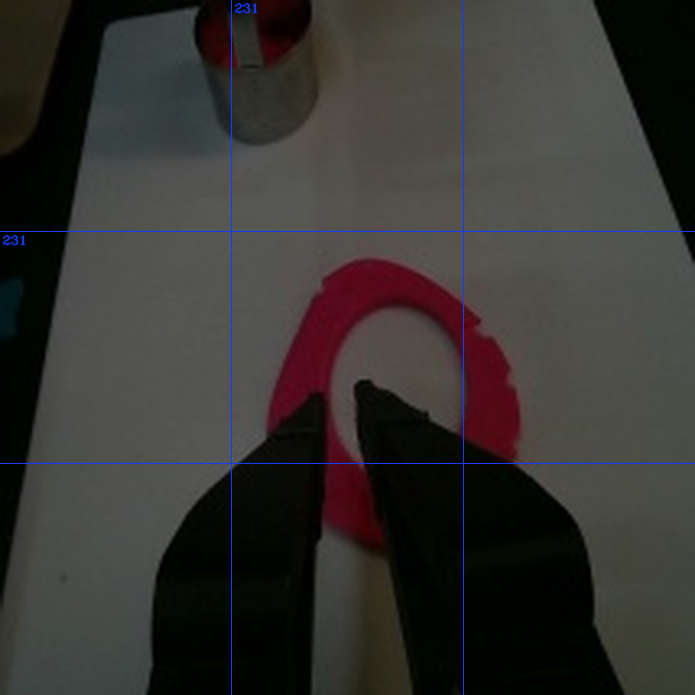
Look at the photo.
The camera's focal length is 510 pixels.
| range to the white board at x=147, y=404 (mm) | 214 |
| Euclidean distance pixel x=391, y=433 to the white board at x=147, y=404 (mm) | 141 |
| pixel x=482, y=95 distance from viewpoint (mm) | 261 |
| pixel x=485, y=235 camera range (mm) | 230 |
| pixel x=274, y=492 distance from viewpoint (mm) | 90 |
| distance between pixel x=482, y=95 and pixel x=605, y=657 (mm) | 233 |
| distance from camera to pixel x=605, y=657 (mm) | 70 |
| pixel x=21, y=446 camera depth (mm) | 211 |
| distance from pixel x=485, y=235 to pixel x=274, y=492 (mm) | 169 |
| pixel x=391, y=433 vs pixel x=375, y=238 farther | pixel x=375, y=238 |
